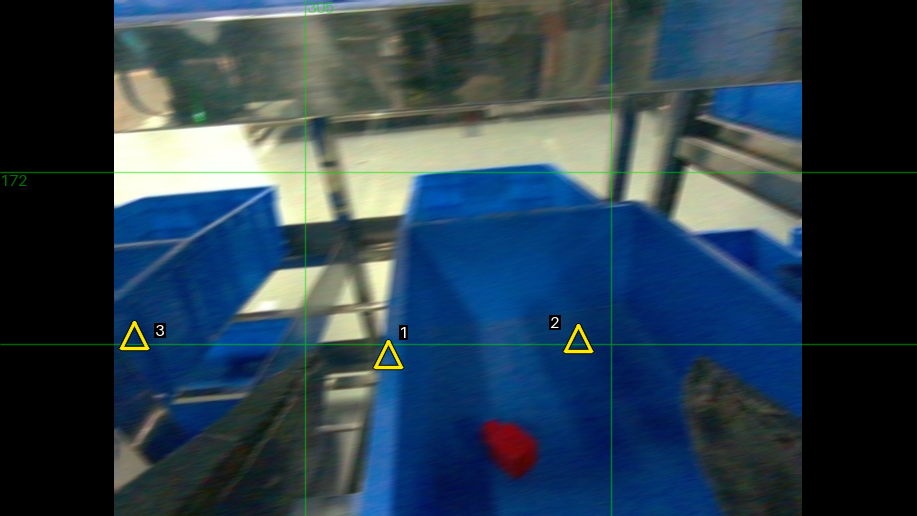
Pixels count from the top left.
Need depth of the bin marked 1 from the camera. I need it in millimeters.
341 millimetres
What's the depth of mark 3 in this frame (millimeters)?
493 millimetres
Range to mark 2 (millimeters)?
613 millimetres
